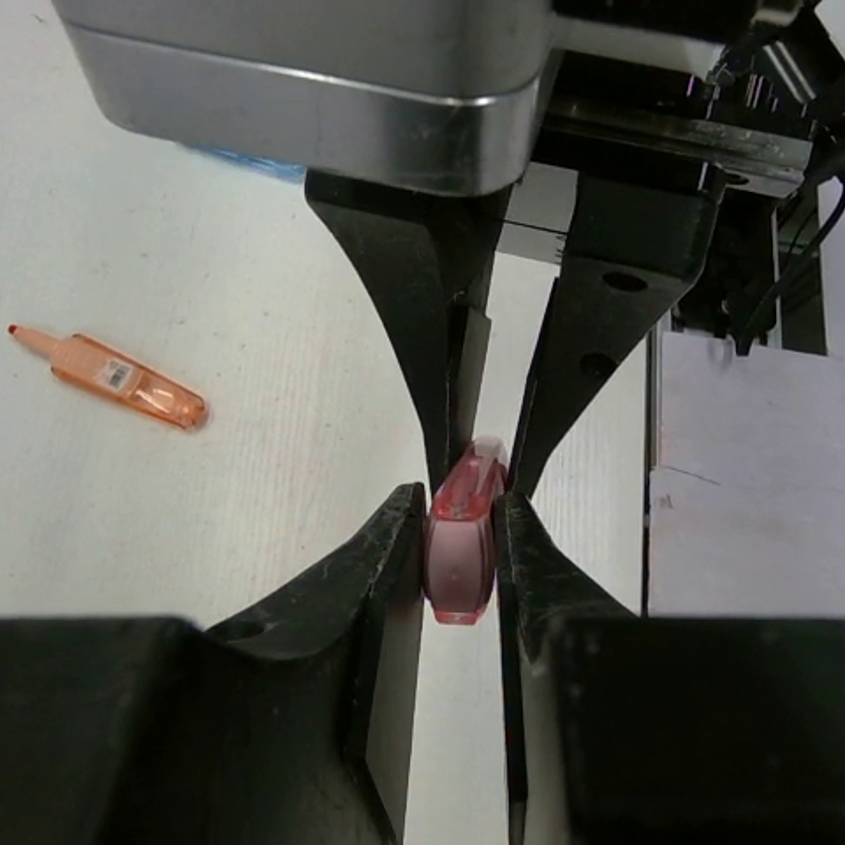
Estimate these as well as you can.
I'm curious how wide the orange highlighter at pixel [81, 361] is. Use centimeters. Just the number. 2.4
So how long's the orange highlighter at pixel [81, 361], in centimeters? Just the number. 11.9
